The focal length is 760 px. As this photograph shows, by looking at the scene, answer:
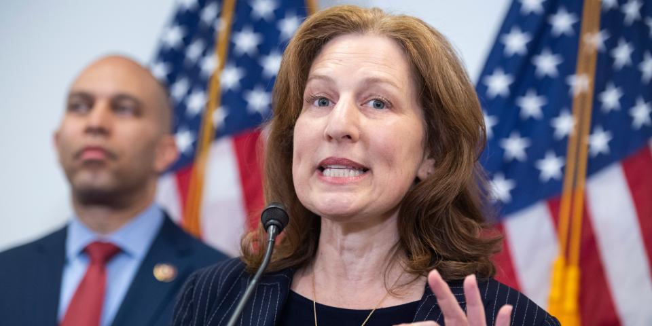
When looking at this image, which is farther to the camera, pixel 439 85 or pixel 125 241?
pixel 125 241

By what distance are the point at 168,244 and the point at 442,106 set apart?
1.40 m

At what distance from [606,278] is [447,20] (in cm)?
113

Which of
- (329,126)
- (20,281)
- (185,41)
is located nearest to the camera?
(329,126)

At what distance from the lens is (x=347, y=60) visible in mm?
1765

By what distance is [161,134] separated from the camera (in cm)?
309

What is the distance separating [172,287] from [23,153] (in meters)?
1.42

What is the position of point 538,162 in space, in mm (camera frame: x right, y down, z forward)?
(744, -1, 2678)

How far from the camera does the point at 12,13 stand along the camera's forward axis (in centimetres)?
369

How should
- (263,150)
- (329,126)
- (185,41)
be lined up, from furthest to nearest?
(185,41), (263,150), (329,126)

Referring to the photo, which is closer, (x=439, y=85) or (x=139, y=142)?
(x=439, y=85)

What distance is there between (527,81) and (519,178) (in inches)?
13.9

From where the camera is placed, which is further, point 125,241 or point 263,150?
point 125,241

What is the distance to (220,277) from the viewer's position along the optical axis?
1.89 m

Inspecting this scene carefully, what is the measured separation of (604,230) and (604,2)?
2.56ft

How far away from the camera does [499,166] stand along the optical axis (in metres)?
2.75

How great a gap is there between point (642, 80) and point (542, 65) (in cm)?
34

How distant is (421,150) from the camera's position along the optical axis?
178 centimetres

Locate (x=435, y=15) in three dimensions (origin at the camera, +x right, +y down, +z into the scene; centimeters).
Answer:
(43, -58, 300)

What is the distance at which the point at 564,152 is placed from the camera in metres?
2.63

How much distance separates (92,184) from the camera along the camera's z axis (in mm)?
2873

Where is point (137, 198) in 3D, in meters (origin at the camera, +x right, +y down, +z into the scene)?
(-0.73, 0.14, 2.97)

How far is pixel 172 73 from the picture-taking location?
3.41 meters
